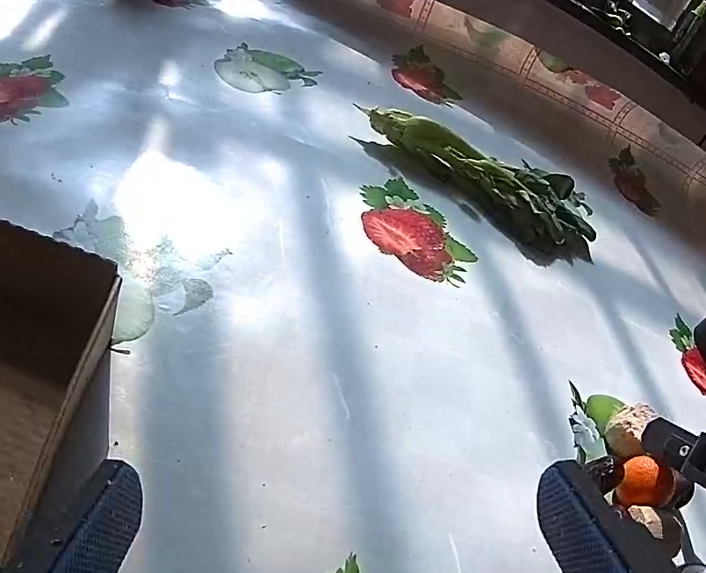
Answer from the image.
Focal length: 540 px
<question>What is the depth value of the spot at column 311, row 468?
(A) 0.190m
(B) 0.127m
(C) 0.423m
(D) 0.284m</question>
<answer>(A) 0.190m</answer>
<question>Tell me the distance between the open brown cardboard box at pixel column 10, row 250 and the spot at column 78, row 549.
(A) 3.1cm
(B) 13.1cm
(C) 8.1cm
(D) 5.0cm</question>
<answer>(B) 13.1cm</answer>
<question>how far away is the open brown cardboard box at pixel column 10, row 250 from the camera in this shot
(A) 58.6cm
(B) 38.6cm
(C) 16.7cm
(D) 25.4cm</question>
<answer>(C) 16.7cm</answer>
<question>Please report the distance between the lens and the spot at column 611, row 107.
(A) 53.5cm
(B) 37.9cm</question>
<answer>(A) 53.5cm</answer>
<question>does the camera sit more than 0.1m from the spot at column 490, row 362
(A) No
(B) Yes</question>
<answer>(B) Yes</answer>
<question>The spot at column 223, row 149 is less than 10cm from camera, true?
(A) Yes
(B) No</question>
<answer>(B) No</answer>
